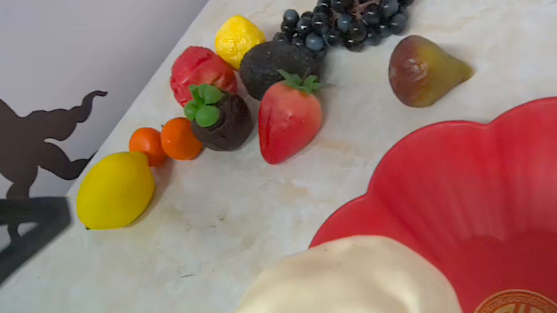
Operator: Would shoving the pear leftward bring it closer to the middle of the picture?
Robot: yes
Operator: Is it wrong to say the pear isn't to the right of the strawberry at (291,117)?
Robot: yes
